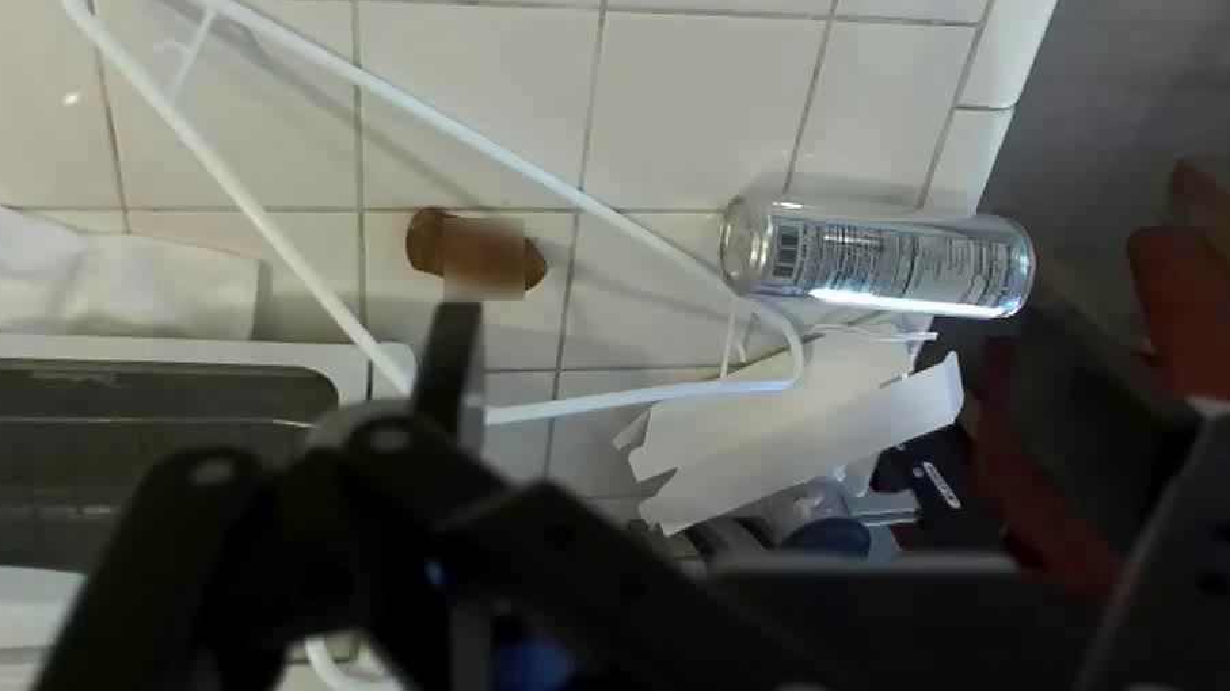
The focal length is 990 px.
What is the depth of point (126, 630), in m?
0.085
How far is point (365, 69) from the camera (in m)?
0.462
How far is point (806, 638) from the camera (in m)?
0.083
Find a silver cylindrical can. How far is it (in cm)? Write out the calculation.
Position in the image: (924, 262)
Opposite edges: (720, 242), (1033, 272)
Size in the image = sqrt((1033 - 720)**2 + (272 - 242)**2) = 314 px
Actual size ~ 17.1 cm
Distance = focal length * actual size / size in the image = 990 * 17.1 / 314 = 53.9 cm
